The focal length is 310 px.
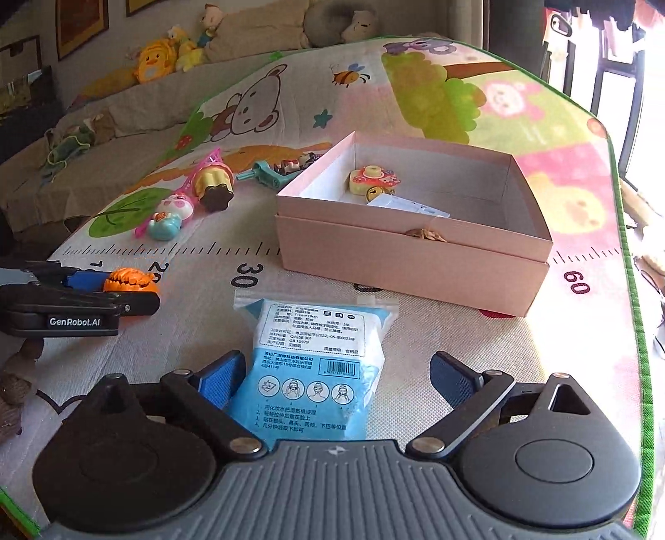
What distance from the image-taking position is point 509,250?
177mm

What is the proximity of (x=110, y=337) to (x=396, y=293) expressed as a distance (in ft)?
0.773

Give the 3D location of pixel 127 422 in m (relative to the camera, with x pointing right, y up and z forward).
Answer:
(-0.048, -0.033, 0.054)

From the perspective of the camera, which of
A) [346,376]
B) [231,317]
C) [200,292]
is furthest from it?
[200,292]

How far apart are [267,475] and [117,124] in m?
1.938

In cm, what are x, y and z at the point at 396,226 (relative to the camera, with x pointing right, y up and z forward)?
(3.9, 3.5, 19.7)

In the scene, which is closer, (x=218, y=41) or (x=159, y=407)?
(x=159, y=407)

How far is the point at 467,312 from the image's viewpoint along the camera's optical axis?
0.701 feet

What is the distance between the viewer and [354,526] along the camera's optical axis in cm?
3.7

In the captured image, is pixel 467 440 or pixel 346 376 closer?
pixel 467 440

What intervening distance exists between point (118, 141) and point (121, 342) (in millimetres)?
1560

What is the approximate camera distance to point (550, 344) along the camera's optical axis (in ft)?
0.607

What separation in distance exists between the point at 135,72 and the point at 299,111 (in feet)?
4.665

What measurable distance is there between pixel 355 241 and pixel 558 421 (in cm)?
17.4

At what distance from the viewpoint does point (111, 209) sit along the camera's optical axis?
390mm

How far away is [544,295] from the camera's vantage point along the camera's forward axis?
0.222 m

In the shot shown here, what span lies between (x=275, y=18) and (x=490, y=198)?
1282mm

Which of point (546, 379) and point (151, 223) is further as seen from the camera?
point (151, 223)

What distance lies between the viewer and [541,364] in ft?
0.571

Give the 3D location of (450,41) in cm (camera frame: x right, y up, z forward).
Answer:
(23.9, 50.3, 47.4)

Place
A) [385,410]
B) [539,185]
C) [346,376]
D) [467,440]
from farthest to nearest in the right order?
[539,185]
[385,410]
[346,376]
[467,440]

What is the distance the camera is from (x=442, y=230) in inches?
7.34

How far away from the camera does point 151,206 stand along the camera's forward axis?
1.237 ft
